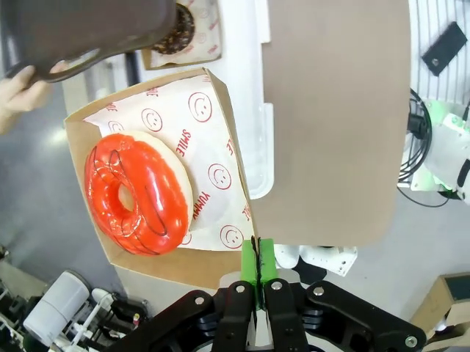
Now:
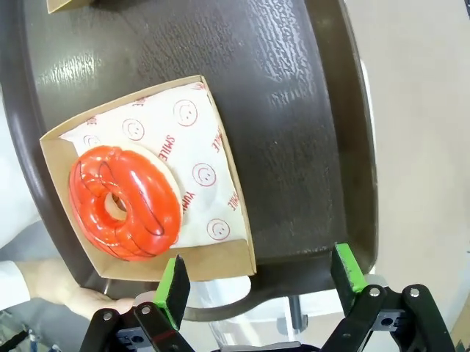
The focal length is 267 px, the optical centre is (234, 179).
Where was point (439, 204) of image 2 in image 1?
[355, 99]
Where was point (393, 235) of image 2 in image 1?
[299, 120]
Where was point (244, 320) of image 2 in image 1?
hidden
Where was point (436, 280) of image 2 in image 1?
[359, 197]
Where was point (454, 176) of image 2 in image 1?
[373, 73]
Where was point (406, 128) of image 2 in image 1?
[312, 13]
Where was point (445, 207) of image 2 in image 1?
[363, 105]
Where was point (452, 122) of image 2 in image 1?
[370, 18]
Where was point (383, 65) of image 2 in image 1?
out of view
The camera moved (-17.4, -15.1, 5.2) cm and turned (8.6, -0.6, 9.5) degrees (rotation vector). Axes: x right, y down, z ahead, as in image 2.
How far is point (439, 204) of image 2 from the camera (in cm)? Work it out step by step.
Match in image 1: (355, 99)
Lens distortion: too large to triangulate
Depth ≈ 37.3 cm
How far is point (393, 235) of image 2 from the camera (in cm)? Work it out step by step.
Match in image 1: (299, 120)
Lens distortion: too large to triangulate
Depth ≈ 40.4 cm
